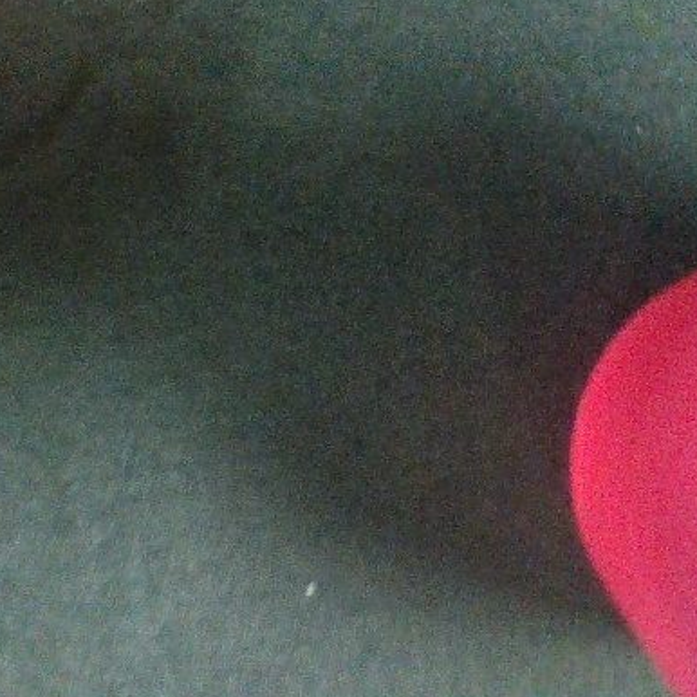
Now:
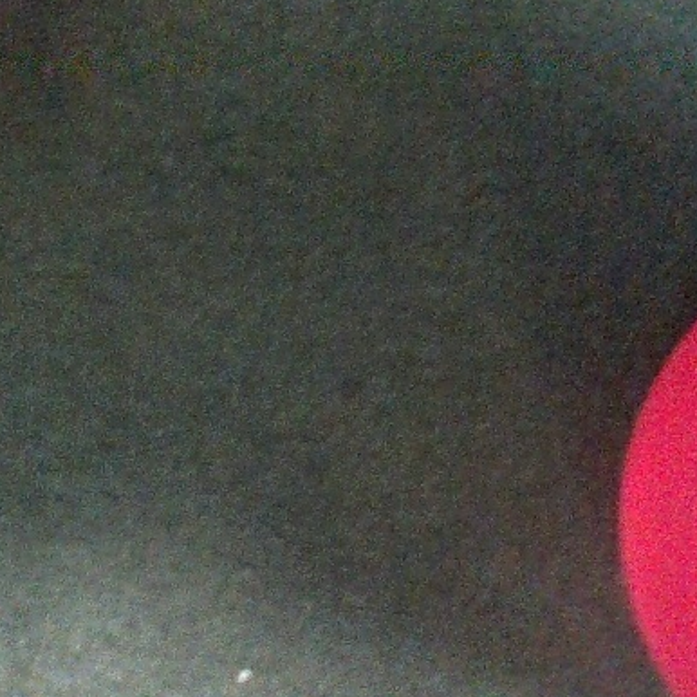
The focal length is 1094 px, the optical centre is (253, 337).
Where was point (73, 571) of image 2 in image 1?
[187, 515]
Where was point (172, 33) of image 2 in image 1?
[254, 136]
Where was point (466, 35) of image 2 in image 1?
[460, 135]
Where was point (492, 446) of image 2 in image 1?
[483, 423]
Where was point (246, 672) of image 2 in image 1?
[312, 588]
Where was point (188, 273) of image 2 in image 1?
[267, 303]
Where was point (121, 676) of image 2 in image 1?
[224, 591]
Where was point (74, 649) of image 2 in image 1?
[190, 572]
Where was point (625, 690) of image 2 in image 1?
[581, 594]
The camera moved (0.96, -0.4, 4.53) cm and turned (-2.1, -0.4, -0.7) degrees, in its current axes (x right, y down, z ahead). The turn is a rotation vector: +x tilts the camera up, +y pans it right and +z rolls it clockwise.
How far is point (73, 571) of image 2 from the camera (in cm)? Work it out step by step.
Same point in image 1: (187, 515)
Lens distortion: small
Without the rotation = (187, 515) rotated by (2.1, 0.4, 0.7) degrees = (193, 473)
Parallax in x = 193 - 73 = 120 px
Pixels from centre = 193 - 253 = -60 px
Depth = (focal length × move right - pixels from centre × move ahead) / parallax = (1094 × 0.96 - (-60) × 4.53) / 120 = (1050.24 - (-271.8)) / 120 = 1322.04 / 120 = 11.0 cm
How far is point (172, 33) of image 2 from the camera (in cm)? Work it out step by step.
Same point in image 1: (254, 136)
Lens distortion: small
Without the rotation = (254, 136) rotated by (2.1, 0.4, 0.7) degrees = (264, 94)
Parallax in x = 264 - 172 = 92 px
Pixels from centre = 264 - 253 = 11 px
Depth = (focal length × move right - pixels from centre × move ahead) / parallax = (1094 × 0.96 - 11 × 4.53) / 92 = (1050.24 - 49.83) / 92 = 1000.41 / 92 = 10.9 cm
